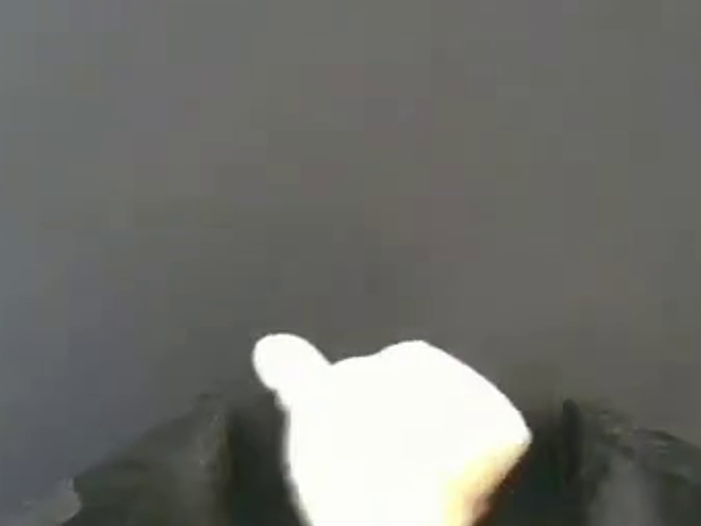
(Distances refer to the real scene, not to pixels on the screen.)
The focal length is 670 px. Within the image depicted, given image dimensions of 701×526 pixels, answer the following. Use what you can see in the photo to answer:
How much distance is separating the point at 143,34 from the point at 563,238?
0.087 m

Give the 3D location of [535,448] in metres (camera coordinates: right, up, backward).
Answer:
(0.031, -0.031, -0.110)

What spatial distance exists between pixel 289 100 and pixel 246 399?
0.055 meters

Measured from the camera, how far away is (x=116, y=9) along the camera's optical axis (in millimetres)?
129

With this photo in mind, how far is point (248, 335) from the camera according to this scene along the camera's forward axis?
11.3cm

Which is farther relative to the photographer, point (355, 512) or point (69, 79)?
point (69, 79)

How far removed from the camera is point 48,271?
0.114 meters

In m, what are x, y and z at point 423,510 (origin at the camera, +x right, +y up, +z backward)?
(0.010, -0.034, -0.091)

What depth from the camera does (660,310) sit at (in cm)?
11.9

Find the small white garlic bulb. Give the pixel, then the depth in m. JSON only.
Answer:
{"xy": [394, 456], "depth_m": 0.092}

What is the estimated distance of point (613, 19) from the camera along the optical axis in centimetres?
13.5

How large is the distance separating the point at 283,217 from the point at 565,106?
58 millimetres

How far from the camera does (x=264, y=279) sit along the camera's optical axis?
0.116 m

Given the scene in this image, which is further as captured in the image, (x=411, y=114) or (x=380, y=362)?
(x=411, y=114)

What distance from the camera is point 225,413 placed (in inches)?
4.01

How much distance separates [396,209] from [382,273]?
0.012 metres

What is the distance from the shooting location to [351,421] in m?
0.093
